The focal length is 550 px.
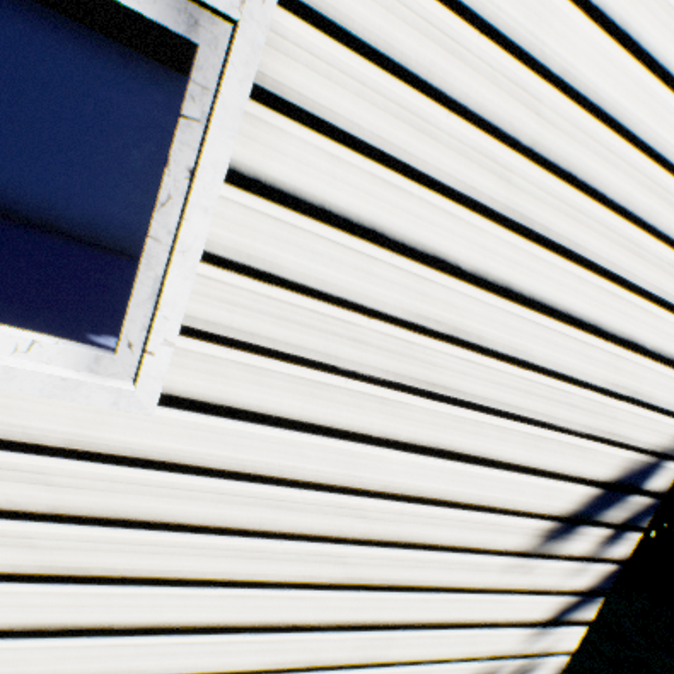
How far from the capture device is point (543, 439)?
179 centimetres

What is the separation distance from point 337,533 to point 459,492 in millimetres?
433

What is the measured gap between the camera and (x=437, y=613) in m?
1.85

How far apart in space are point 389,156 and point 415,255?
0.78 ft

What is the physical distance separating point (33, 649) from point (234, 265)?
107cm

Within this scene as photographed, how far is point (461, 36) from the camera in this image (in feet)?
4.21

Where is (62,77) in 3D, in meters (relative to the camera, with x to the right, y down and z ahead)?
(-4.41, -4.09, 9.49)

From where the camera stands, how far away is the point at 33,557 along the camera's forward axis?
1.22 meters

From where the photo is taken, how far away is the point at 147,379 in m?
1.20

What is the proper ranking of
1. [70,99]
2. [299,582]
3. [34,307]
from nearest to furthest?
[299,582] → [34,307] → [70,99]

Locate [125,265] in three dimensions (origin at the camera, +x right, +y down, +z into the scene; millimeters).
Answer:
(-3423, -1102, 9143)

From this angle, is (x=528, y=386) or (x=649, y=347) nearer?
(x=528, y=386)

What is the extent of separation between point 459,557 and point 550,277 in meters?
0.97

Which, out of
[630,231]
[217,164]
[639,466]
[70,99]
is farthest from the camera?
[70,99]

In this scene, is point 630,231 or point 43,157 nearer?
point 630,231

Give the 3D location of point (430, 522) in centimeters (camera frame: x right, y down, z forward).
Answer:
(31, 61, 170)

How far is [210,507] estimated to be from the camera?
136cm

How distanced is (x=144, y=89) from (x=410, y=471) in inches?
400

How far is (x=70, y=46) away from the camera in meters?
9.44

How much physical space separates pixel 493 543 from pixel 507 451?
1.24 feet

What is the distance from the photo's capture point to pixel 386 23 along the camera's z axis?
1211 millimetres

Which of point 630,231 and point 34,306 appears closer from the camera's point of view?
point 630,231

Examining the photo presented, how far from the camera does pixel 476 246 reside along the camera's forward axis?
146cm
